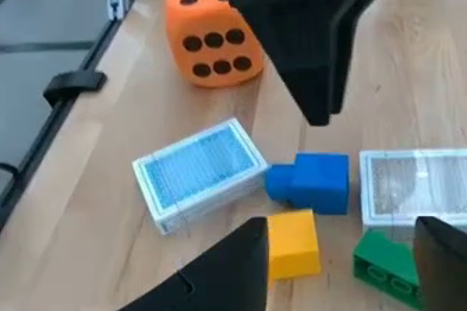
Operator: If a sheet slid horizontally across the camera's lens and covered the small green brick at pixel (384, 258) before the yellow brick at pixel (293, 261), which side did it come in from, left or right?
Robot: Right
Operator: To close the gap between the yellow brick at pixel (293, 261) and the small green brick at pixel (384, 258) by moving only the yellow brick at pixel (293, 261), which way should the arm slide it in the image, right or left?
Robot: Right
